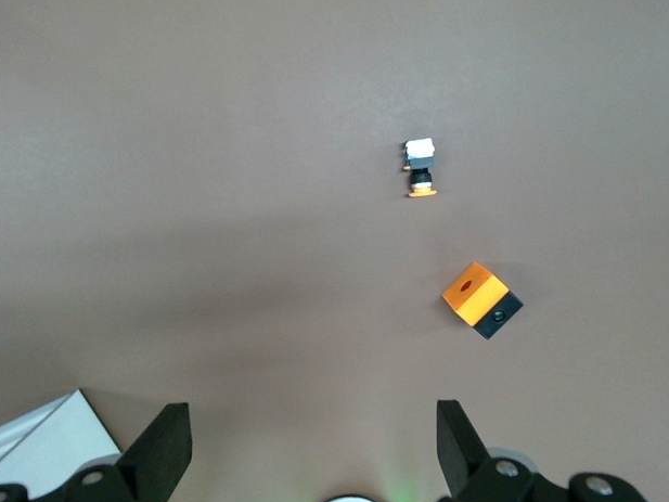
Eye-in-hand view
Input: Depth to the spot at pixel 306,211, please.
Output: 0.608 meters, roughly.
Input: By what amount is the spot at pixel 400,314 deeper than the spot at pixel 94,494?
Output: Looks like 0.546 meters.
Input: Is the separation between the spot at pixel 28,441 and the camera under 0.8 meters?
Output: yes
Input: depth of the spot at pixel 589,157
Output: The camera is 0.594 meters from the spot at pixel 589,157.
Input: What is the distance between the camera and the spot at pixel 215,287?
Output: It's 0.631 meters away.
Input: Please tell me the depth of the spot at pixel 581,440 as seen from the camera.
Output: Estimated at 0.697 meters.
